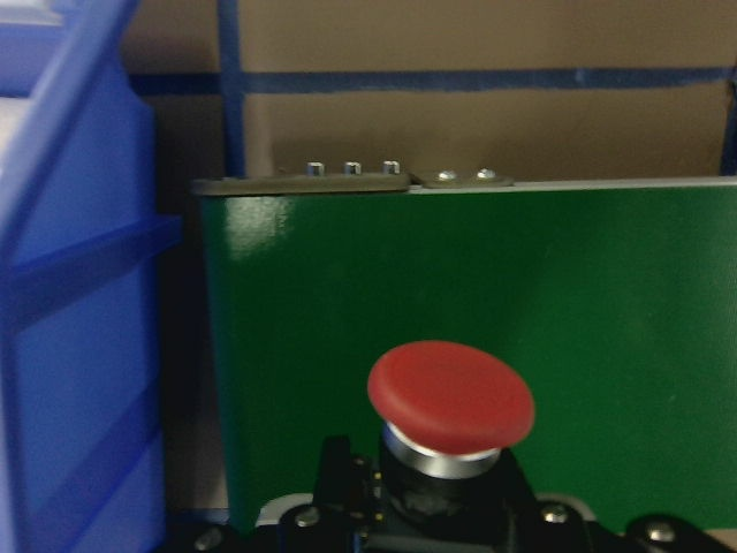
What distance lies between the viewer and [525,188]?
0.206m

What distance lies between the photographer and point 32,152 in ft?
0.521

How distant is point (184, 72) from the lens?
26.9cm

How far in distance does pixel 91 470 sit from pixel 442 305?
0.497 feet

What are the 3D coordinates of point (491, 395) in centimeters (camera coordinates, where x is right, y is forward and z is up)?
(2.9, 12.9, -2.8)

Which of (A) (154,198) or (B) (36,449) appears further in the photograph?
(A) (154,198)

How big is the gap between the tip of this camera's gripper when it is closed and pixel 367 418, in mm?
60

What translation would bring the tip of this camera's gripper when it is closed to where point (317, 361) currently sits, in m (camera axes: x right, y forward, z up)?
(-0.034, 0.055, 0.024)

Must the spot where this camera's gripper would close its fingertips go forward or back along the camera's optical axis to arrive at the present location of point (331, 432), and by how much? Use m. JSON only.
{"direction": "forward", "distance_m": 0.060}

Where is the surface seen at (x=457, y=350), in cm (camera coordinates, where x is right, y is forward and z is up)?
(2.3, 14.2, -1.9)

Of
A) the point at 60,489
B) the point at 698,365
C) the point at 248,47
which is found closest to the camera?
the point at 60,489

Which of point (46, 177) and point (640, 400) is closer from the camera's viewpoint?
point (46, 177)

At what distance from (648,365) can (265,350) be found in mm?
156

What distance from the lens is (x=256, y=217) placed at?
20.4 cm

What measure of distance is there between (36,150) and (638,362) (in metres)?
0.229

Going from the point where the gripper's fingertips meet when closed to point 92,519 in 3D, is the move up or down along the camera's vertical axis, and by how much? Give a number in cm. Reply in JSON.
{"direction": "down", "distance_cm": 3.7}

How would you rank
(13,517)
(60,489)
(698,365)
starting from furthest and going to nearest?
(698,365) > (60,489) > (13,517)

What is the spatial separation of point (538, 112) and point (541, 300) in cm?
11.9

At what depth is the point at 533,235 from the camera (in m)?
0.208

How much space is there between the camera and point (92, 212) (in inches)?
7.94

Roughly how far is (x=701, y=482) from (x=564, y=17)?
22.5 cm

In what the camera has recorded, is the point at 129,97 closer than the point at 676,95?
Yes

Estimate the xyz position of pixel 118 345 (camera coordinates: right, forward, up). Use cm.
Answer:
(-10.7, 22.6, -2.8)

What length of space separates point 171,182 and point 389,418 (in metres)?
0.204

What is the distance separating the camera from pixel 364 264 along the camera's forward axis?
20.8 cm

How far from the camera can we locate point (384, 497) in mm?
122

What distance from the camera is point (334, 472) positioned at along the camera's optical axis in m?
0.132
